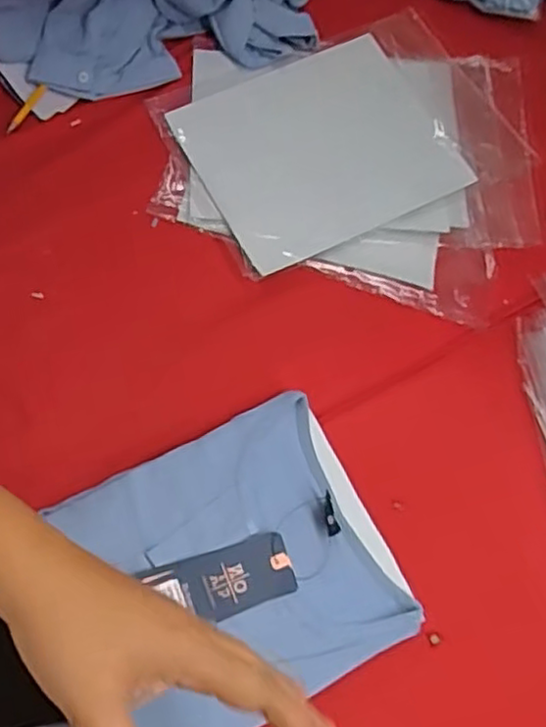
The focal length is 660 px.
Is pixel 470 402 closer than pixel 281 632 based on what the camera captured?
No

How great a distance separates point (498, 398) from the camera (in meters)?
0.651

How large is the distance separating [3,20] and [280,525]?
1.730ft

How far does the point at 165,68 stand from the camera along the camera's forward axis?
0.676 m

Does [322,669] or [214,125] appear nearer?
[322,669]

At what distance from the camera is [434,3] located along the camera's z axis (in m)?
0.787

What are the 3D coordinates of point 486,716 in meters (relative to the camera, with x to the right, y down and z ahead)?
(0.157, 0.270, 0.571)

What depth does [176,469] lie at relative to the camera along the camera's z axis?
542 millimetres

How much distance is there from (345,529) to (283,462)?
0.071m

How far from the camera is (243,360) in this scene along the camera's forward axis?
0.607m

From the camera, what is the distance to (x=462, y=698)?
22.49 inches

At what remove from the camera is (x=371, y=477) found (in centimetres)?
61.3

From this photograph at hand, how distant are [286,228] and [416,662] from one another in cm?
38.8

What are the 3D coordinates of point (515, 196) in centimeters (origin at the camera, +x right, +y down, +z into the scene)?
(23.8, -17.4, 72.0)

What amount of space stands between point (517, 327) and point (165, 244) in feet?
1.120

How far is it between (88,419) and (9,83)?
351mm

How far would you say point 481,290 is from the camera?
26.97 inches

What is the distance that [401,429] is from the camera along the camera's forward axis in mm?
630

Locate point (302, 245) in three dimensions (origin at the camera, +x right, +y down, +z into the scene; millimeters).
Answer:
(23, -117, 648)

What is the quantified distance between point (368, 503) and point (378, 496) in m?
0.012
